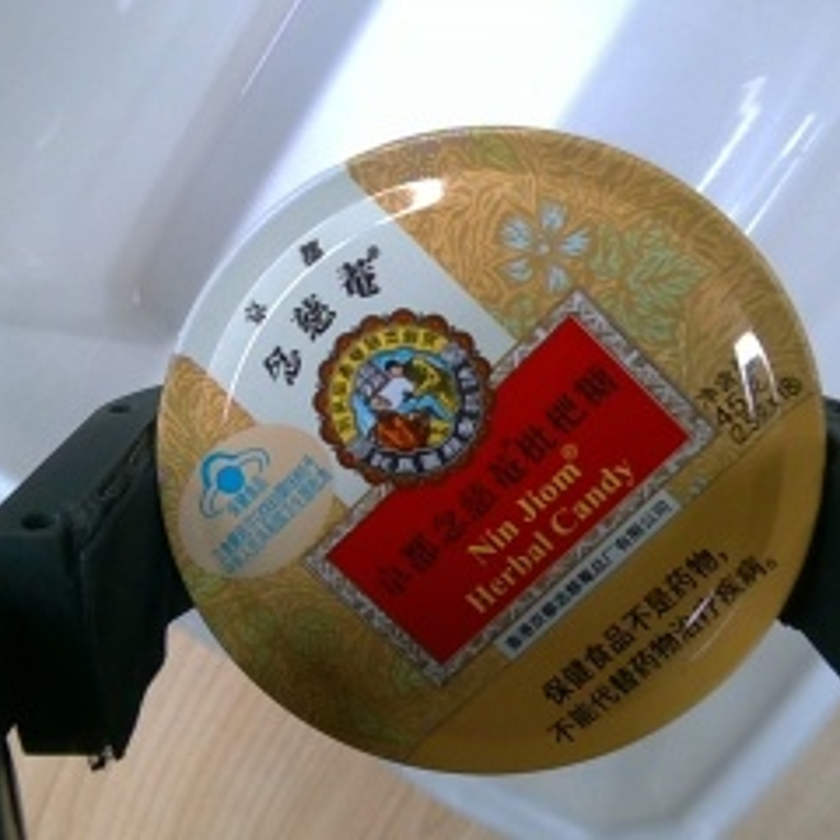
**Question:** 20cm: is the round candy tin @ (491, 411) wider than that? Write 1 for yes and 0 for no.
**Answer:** 0

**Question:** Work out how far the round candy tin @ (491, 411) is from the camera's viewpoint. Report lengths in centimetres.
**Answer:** 7cm

